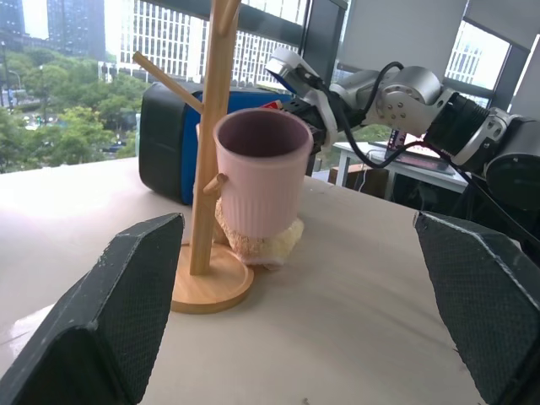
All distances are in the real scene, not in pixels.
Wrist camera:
**Question:** For the log: distance between the spot at (68, 200) and the spot at (347, 288)?
**Answer:** 15.7 inches

**Question:** Looking at this photo, what's the depth of the spot at (284, 105)?
**Answer:** 15.7 inches

**Question:** The spot at (347, 288) — depth?
**Answer:** 14.2 inches

**Question:** What is the distance between the camera and the spot at (312, 249)?
**Answer:** 16.8 inches

**Question:** what is distance of the spot at (233, 27) to the camera
**Answer:** 10.1 inches

**Question:** Which sits in front relative to the camera, the spot at (381, 289) or the spot at (68, 200)?
**Answer:** The spot at (381, 289)

**Question:** How far away from the viewer does the spot at (208, 143) sit?
**Answer:** 11.3 inches

